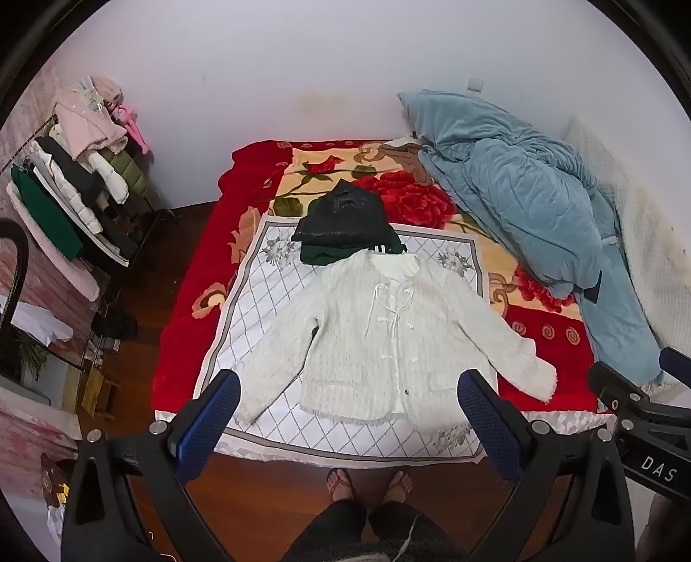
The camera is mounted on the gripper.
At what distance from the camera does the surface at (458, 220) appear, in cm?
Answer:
~94.1 centimetres.
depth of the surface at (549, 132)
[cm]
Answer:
~100.8 centimetres.
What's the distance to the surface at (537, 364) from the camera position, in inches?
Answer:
~24.2 inches.
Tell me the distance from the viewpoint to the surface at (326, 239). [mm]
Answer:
~795 millimetres.
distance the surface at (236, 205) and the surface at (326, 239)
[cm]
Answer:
~51.6 centimetres.
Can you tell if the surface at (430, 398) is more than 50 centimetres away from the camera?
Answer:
Yes.
